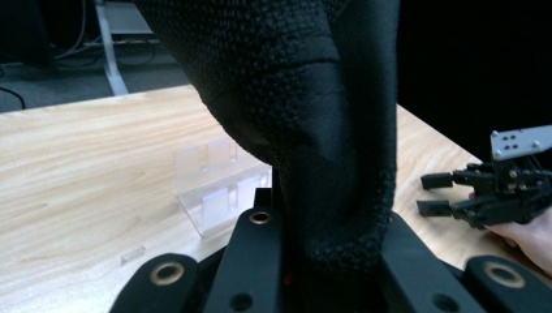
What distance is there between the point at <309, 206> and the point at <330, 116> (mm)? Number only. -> 22
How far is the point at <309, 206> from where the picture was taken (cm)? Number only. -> 7.0
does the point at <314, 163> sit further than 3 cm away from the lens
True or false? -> True
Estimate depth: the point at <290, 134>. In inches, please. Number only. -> 2.6
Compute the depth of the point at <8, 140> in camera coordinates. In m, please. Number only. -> 0.345
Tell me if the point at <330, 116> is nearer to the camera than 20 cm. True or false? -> True
